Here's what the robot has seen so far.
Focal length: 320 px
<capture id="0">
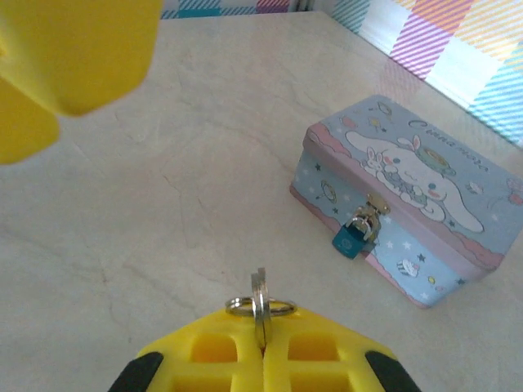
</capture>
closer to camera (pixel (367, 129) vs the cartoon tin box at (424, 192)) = The cartoon tin box at (424, 192)
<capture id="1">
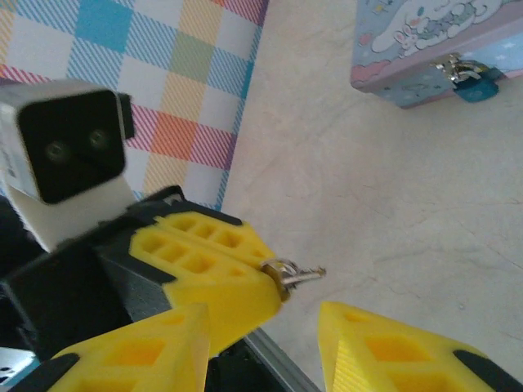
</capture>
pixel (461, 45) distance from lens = 22.7 cm
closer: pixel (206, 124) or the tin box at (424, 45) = The tin box at (424, 45)
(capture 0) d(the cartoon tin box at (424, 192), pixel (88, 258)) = 27.0 cm
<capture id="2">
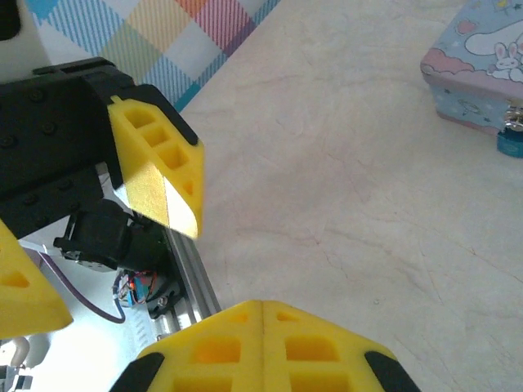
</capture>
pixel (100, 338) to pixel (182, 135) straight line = 51.6 cm
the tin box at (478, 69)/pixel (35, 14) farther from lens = Pixel (35, 14)
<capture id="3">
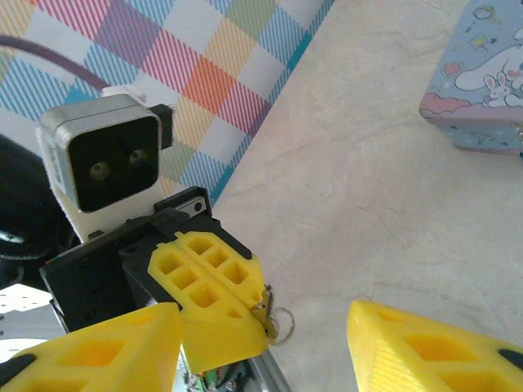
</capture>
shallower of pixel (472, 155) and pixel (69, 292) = Pixel (69, 292)
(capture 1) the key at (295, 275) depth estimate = 11.4 cm
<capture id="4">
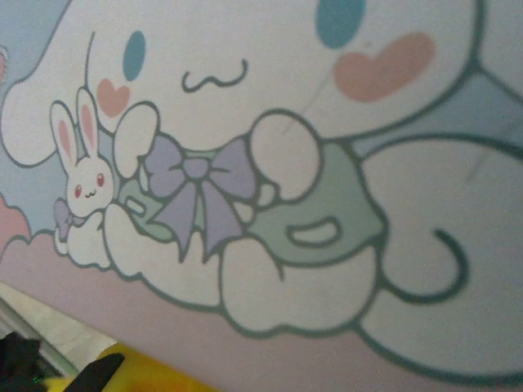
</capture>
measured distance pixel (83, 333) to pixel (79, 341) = 1.9 cm
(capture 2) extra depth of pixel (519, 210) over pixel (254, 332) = 19.4 cm
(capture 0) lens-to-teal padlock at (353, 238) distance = 27.2 cm
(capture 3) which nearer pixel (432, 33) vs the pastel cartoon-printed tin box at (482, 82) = The pastel cartoon-printed tin box at (482, 82)
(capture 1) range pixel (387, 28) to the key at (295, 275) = 26.9 cm
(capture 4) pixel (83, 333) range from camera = 32.0 cm
